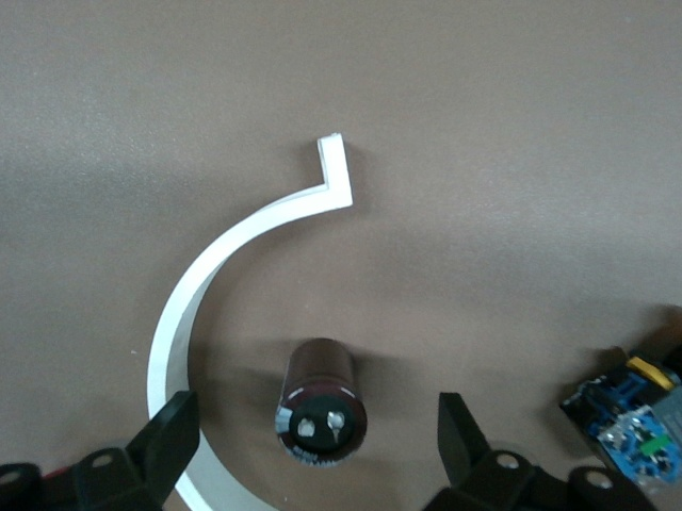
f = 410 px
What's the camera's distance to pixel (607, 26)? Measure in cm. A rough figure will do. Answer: 16 cm.
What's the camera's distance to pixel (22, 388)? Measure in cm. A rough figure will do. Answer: 17 cm.
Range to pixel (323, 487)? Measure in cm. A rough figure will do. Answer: 18 cm.
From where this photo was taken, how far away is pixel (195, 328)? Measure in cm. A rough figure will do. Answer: 17 cm.
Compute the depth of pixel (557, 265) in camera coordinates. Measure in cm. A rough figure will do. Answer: 18 cm.
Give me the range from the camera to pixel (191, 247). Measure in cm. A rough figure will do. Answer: 17 cm.
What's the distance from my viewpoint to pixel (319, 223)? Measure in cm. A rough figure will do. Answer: 17 cm.
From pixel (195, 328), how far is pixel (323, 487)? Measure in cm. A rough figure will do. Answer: 9 cm.
